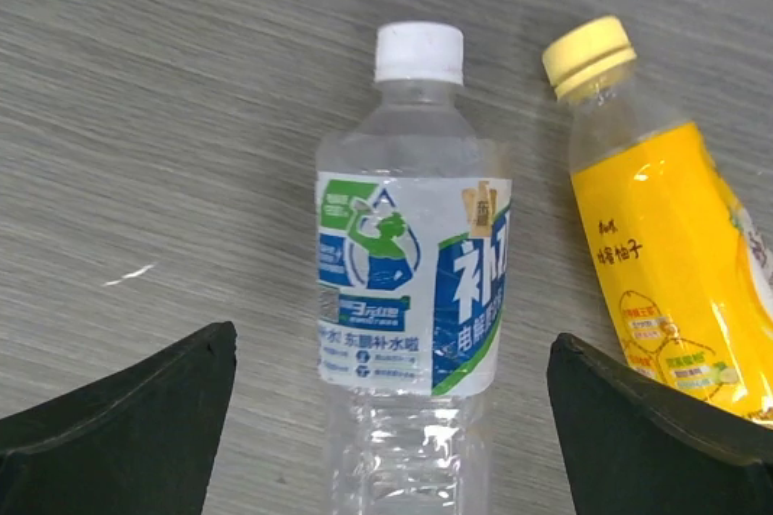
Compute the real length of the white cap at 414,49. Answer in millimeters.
Around 28 mm.

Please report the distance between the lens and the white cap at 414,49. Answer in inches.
Around 7.2 in.

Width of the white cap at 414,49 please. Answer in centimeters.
Around 1.9 cm.

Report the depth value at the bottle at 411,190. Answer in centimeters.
Around 17.1 cm.

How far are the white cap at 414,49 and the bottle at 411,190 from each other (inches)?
Around 1.9 in.

